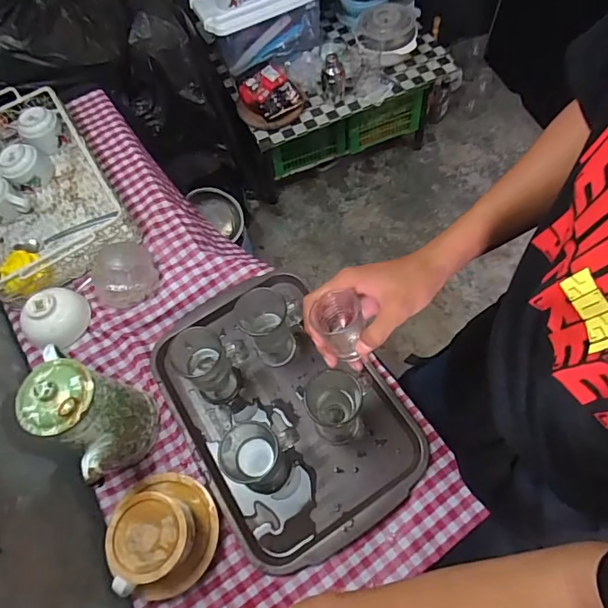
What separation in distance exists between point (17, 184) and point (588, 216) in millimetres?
984

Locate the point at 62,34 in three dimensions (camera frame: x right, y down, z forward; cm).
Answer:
(-52.7, -58.8, 101.5)

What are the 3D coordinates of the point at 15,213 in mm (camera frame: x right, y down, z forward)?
(-561, -176, 903)

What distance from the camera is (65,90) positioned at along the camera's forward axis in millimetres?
1050

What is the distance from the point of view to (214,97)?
4.197 ft

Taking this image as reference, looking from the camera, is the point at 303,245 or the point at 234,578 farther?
the point at 303,245

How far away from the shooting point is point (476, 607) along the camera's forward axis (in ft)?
1.23

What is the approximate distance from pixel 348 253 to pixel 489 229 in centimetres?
132.0

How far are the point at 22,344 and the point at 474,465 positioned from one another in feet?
2.42

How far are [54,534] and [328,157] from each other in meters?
1.54

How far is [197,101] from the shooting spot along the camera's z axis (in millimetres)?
1230

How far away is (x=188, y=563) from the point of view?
2.042 feet

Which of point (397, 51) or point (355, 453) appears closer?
point (355, 453)

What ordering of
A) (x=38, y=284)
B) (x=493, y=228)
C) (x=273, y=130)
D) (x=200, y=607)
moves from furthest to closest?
(x=273, y=130) > (x=38, y=284) > (x=200, y=607) > (x=493, y=228)

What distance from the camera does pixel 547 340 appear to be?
350 millimetres

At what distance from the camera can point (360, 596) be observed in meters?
0.46

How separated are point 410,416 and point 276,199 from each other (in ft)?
4.45

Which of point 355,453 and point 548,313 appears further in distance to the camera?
point 355,453

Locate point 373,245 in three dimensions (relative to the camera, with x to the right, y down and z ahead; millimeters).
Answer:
(262, -219, 1755)

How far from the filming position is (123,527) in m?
0.58

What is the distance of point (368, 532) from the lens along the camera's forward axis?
65.1 centimetres

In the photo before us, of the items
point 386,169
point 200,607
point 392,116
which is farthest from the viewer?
point 386,169

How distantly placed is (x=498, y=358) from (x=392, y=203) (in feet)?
4.93
